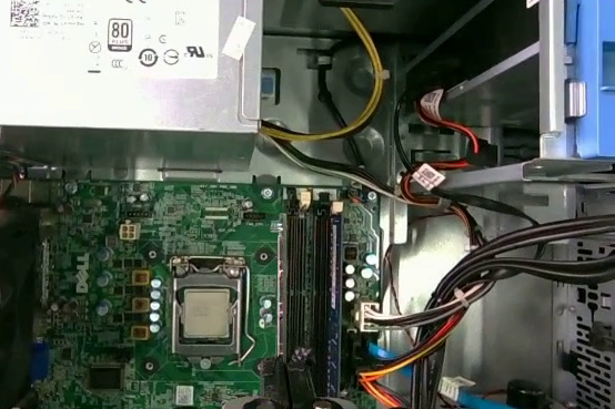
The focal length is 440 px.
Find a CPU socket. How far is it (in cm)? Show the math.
Position in the image: (209, 284)
Endpoints: (209, 257), (209, 357)
Apparent size = 357 - 257 = 100 px
True size ~ 6.6 cm
Depth = focal length * true size / apparent size = 440 * 6.6 / 100 = 29.0 cm
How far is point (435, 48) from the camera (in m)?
0.267
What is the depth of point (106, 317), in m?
0.295
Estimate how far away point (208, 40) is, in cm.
16.0
